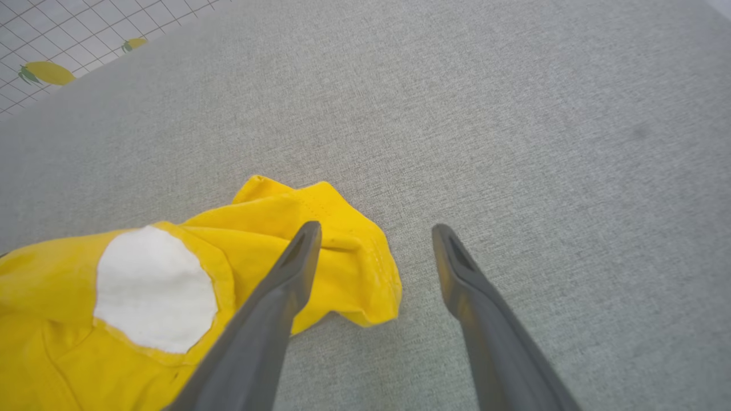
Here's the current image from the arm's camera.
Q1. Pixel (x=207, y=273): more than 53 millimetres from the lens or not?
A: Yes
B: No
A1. A

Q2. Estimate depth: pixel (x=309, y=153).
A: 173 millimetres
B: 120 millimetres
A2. A

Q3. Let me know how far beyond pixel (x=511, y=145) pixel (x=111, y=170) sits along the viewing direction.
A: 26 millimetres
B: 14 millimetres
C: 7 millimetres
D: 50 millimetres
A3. D

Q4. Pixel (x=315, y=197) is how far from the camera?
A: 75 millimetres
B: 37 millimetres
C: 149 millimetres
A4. C

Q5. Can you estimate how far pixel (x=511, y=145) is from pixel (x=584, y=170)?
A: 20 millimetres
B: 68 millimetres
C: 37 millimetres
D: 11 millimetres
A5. C

